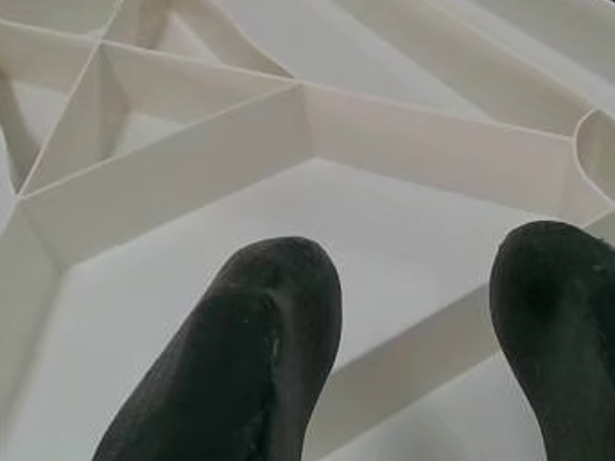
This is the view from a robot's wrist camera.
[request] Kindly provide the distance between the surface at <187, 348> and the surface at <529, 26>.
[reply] 27.1 cm
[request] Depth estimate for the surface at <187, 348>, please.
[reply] 7.0 cm
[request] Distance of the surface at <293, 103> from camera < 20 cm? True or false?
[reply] False
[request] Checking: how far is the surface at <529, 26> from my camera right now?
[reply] 30.0 cm
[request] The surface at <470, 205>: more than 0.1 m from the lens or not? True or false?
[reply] True
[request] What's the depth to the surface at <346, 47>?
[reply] 32.6 cm
